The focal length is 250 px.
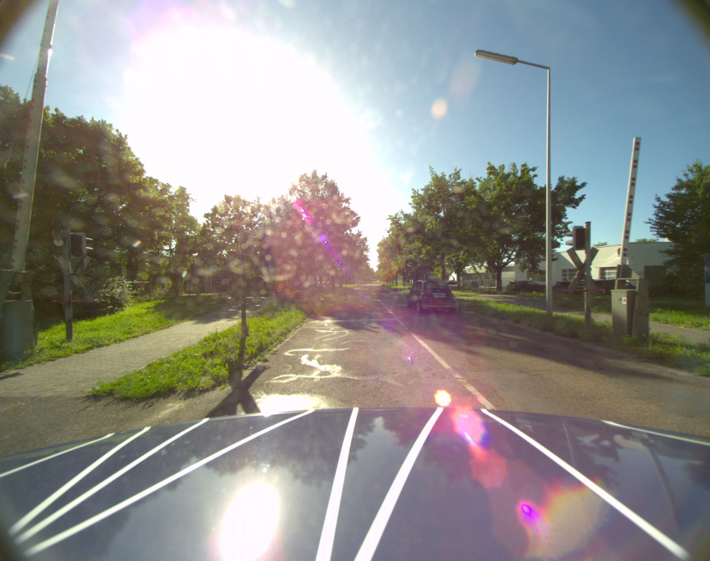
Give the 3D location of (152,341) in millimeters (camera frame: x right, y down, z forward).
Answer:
(-5777, 1653, 7055)

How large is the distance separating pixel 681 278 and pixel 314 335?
2253 cm

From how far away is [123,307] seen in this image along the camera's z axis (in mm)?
13038

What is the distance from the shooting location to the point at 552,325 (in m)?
6.92

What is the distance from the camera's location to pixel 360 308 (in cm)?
1415

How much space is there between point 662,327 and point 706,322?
4.02ft

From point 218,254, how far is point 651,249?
184 feet

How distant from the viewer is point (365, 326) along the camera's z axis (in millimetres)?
8881

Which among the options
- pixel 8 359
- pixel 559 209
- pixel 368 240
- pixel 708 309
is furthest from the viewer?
pixel 368 240

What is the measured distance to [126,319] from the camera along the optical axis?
33.8ft

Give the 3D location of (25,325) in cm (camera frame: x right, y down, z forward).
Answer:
(-685, 87, 516)

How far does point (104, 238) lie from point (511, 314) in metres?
23.3

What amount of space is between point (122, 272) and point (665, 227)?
37764 millimetres

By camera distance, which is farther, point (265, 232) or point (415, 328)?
point (265, 232)

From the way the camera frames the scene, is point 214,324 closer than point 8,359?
No

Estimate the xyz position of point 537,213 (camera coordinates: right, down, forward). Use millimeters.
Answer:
(15883, -6128, 21917)

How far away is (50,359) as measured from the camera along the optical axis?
5.39 meters

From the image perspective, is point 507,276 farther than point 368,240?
Yes

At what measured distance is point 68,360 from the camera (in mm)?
5446

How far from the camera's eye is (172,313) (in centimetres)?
1210

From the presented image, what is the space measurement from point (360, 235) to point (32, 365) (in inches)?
1483

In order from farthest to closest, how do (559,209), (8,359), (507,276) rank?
(507,276) → (559,209) → (8,359)

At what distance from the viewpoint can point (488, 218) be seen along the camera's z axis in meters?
20.3
